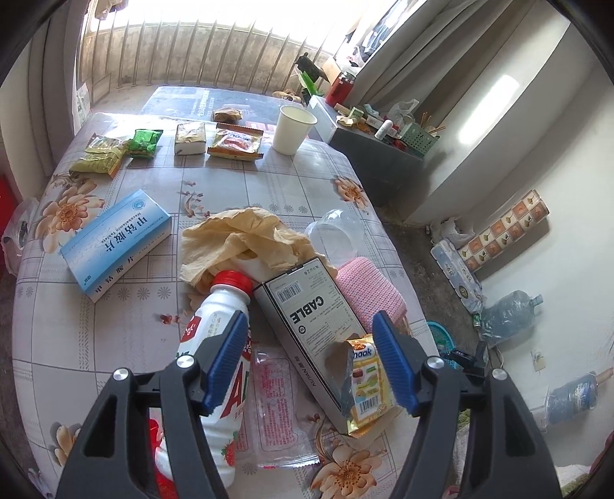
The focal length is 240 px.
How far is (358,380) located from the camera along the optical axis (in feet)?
0.643

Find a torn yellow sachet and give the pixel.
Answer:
[368, 379]

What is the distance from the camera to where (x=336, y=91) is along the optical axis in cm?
89.4

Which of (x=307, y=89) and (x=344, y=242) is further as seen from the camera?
(x=307, y=89)

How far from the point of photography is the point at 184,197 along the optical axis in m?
0.292

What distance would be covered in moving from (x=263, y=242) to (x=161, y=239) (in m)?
0.129

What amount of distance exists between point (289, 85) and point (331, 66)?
681 mm

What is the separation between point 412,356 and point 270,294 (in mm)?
148

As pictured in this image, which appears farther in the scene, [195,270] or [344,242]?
[344,242]

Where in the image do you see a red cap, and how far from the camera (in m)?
[233,280], 0.212 m

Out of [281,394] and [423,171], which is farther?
[423,171]

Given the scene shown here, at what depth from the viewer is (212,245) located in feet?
0.828

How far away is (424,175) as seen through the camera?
1.205 metres

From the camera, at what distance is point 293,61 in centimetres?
148.7

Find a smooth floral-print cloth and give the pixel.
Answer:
[77,346]

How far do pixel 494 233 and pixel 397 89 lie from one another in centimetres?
102.8

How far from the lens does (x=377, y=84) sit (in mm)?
940

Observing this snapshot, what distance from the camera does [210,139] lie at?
374 mm

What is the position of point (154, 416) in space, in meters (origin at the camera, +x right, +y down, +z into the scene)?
(-0.141, 0.146, 0.148)

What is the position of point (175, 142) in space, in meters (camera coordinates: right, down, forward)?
(-0.214, -0.189, 0.308)

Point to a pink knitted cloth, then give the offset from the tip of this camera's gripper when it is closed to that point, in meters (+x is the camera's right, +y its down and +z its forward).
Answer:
(364, 287), offset (0.073, 0.002, 0.158)
